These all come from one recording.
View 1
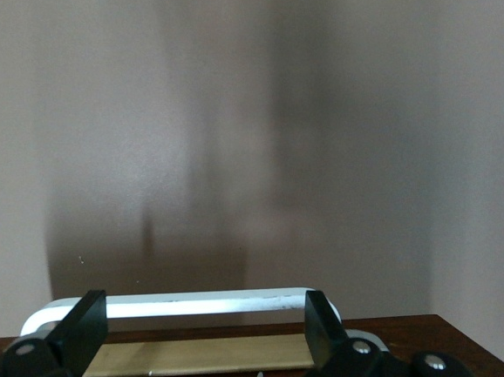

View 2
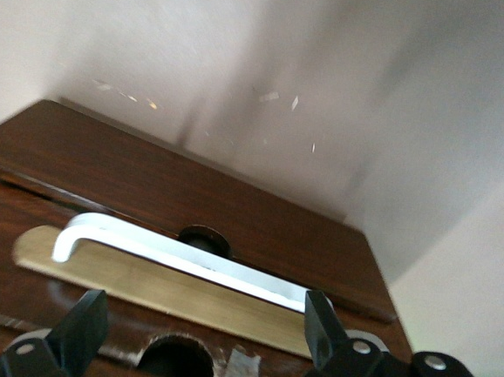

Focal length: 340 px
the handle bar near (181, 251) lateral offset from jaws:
Left: 1.4cm
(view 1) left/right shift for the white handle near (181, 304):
Left: 1.3cm
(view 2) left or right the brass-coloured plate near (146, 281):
Left
